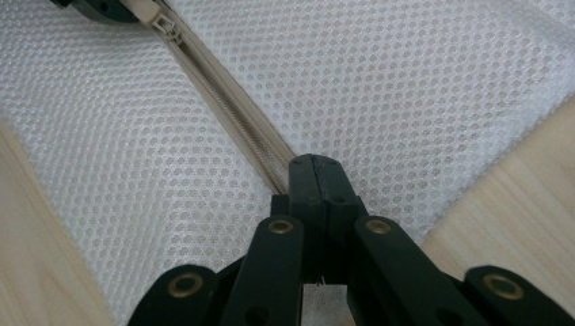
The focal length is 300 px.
the spot at pixel (x=103, y=211) depth from viewpoint (inches): 4.6
spatial distance the spot at pixel (x=98, y=230) to the slider @ (x=167, y=27) (inches): 3.6
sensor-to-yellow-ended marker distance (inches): Yellow-ended marker not visible.
depth of the zipper tape @ (x=232, y=114) (inches): 4.3
